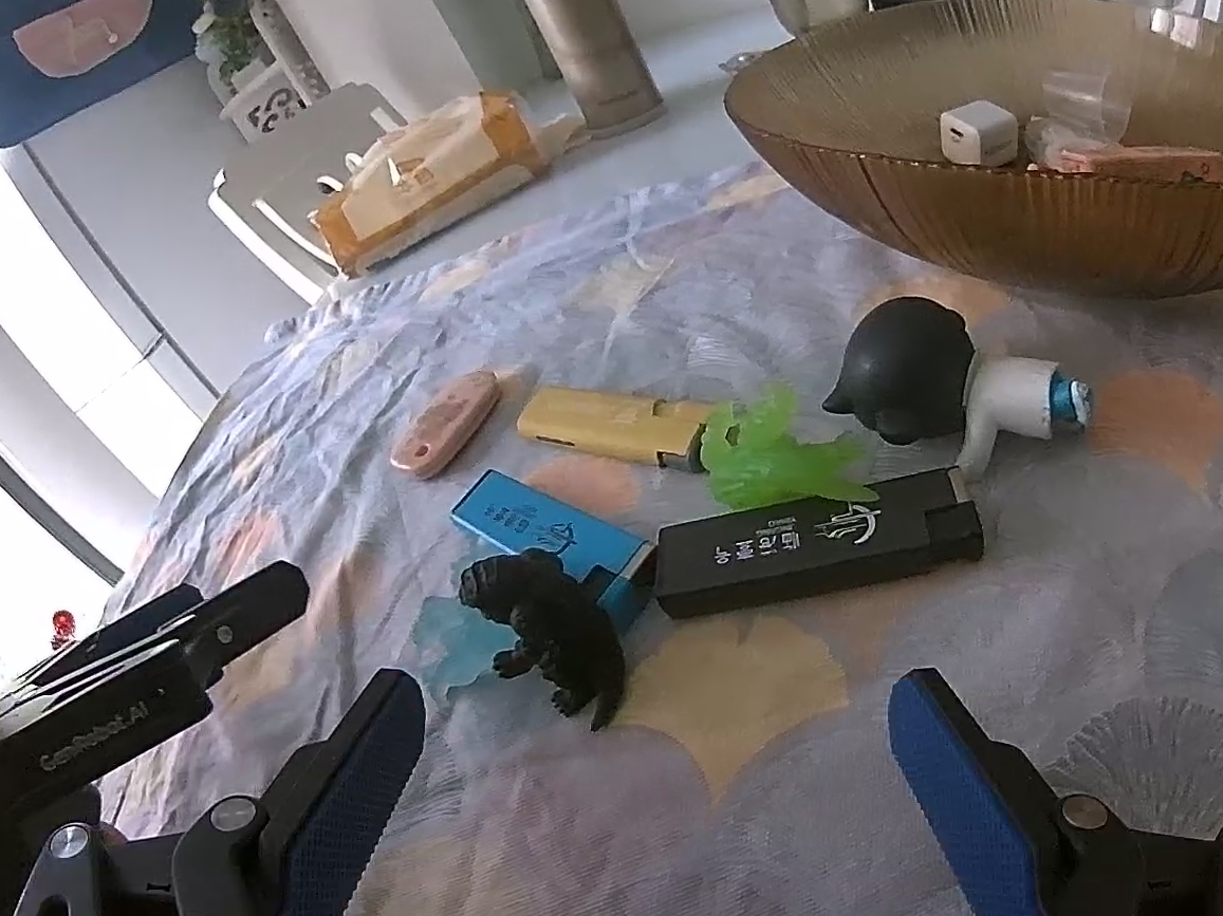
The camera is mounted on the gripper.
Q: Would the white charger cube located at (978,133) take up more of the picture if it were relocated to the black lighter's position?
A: Yes.
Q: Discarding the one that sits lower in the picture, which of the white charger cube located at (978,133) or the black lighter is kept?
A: The white charger cube.
